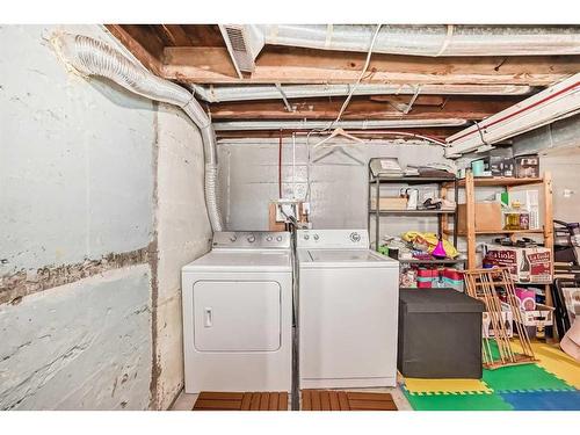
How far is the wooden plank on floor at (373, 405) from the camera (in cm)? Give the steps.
Edge pixels: (349, 405), (396, 406)
Physical size ≈ 28.1 cm
Size in the image = sqrt((396 - 349)^2 + (406 - 405)^2) = 47 px
Focal length ≈ 270 px
Distance from the camera = focal length * physical size / size in the image = 270 * 28.1 / 47 = 161.4 cm
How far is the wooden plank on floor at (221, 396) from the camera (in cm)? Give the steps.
Edge pixels: (198, 395), (243, 395)
Physical size ≈ 29.1 cm
Size in the image = 243 - 198 = 45 px
Distance from the camera = focal length * physical size / size in the image = 270 * 29.1 / 45 = 174.6 cm
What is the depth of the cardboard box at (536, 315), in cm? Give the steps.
Edge pixels: (521, 315), (553, 315)
Physical size ≈ 31.2 cm
Size in the image = 553 - 521 = 32 px
Distance from the camera = focal length * physical size / size in the image = 270 * 31.2 / 32 = 263.2 cm
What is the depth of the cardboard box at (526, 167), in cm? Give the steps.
Edge pixels: (514, 166), (539, 166)
Physical size ≈ 26.5 cm
Size in the image = 539 - 514 = 25 px
Distance from the camera = focal length * physical size / size in the image = 270 * 26.5 / 25 = 286.2 cm
